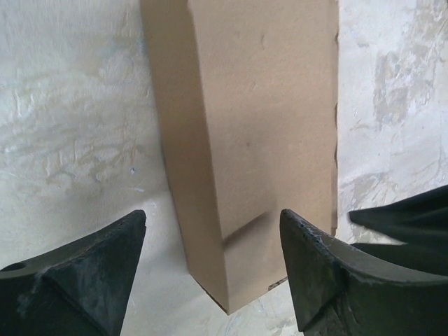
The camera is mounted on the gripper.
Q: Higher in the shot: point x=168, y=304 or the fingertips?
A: The fingertips.
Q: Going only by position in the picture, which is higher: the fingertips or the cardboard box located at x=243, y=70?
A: The cardboard box located at x=243, y=70.
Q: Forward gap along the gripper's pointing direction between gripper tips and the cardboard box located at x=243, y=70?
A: 4.1 cm.
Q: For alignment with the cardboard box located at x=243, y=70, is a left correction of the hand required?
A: Nope.
